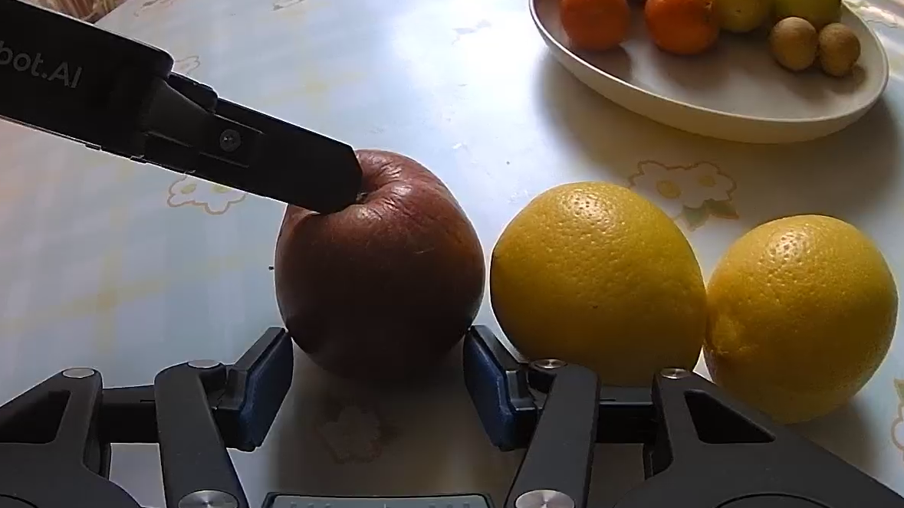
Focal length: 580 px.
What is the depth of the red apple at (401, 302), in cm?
13.1
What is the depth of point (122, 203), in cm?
26.2
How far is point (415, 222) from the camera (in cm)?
12.6
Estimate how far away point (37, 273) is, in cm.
23.7
